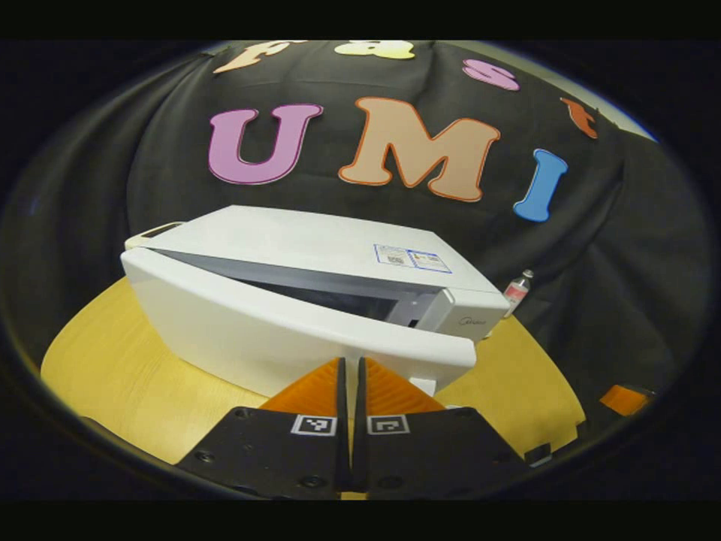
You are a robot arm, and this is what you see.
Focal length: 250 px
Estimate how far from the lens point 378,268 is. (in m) 0.222 m
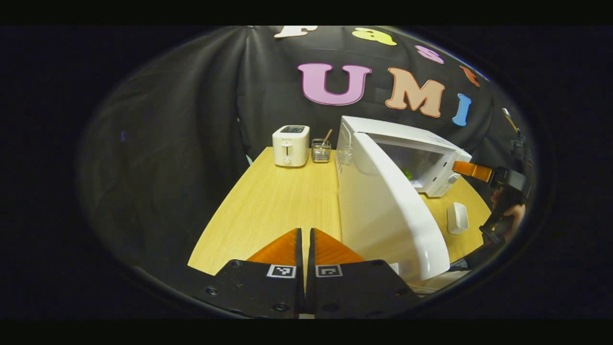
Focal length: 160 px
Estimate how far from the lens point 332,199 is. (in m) 0.448 m
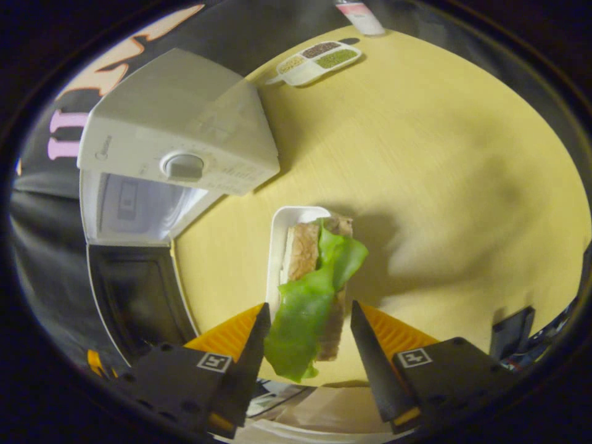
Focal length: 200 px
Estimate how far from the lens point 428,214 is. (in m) 0.160 m
